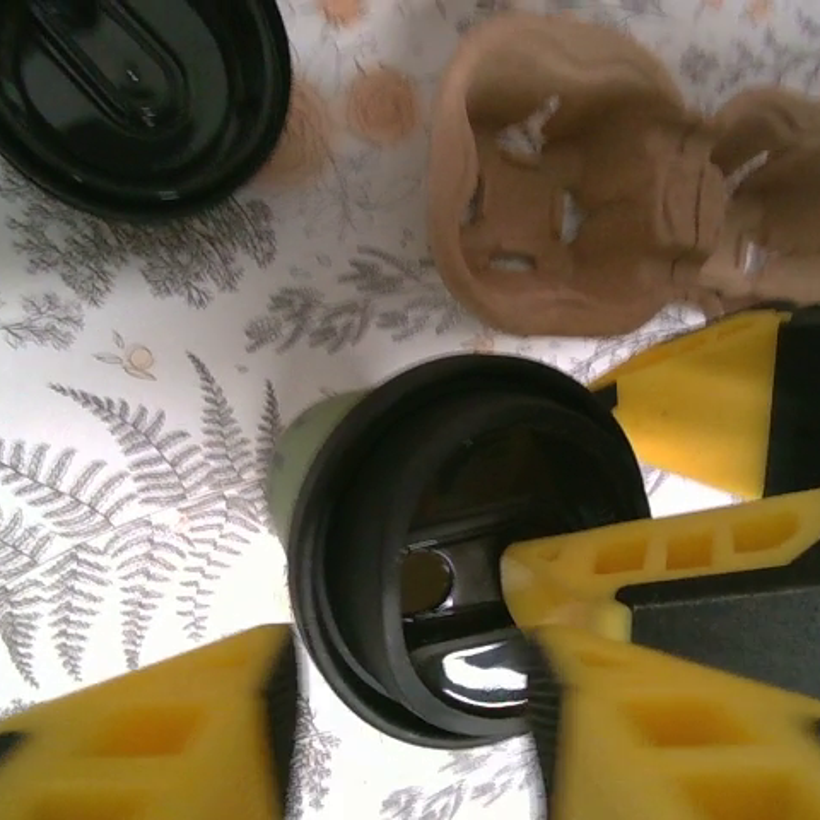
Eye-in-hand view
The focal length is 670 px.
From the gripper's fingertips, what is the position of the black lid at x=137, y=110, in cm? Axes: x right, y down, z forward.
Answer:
(-8.2, -12.5, 10.6)
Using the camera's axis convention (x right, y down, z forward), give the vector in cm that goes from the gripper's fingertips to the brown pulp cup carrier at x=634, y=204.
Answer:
(8.6, -11.3, 15.9)
